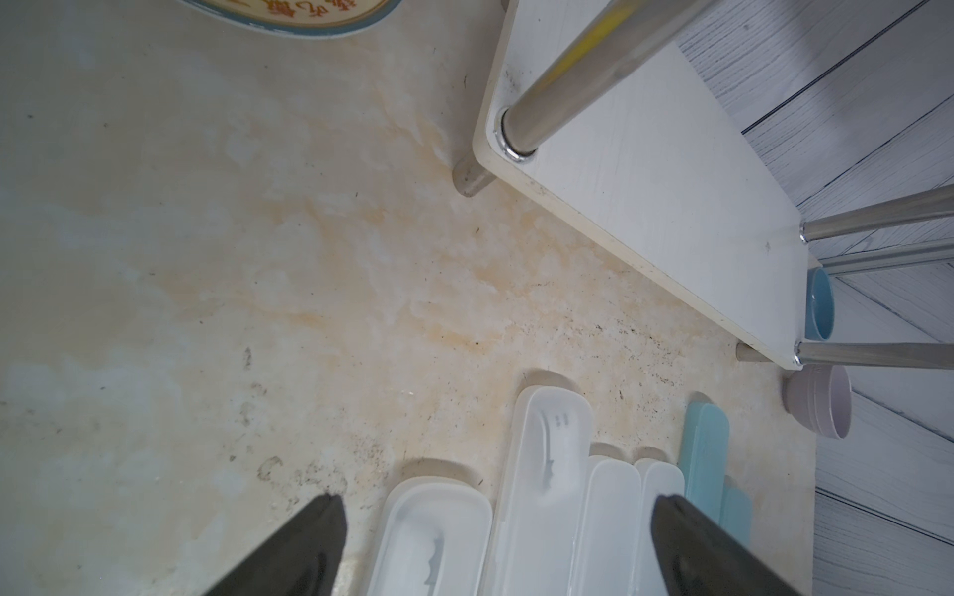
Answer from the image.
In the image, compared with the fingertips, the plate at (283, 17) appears higher.
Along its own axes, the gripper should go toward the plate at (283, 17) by 108 mm left and 140 mm up.
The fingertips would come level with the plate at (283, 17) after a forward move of 162 mm.
